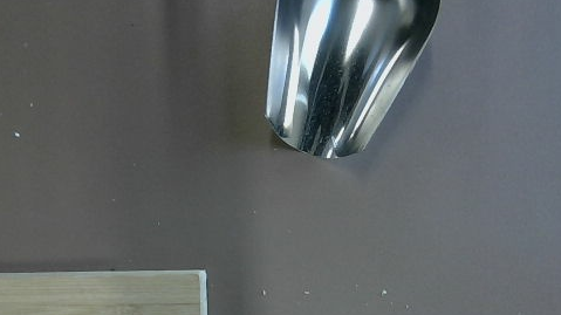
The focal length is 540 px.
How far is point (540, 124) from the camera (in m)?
0.355
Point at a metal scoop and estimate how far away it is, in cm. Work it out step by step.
Location: (358, 2)
Edge pixels: (274, 25), (422, 46)
Span in pixels = √((422 − 274)² + (46 − 25)²) = 149 px
Physical span ≈ 9.1 cm
Depth = focal length × physical span ÷ span in pixels = 540 × 9.1 ÷ 149 = 33.0 cm
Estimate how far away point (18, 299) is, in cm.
36.5
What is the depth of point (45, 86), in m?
0.381
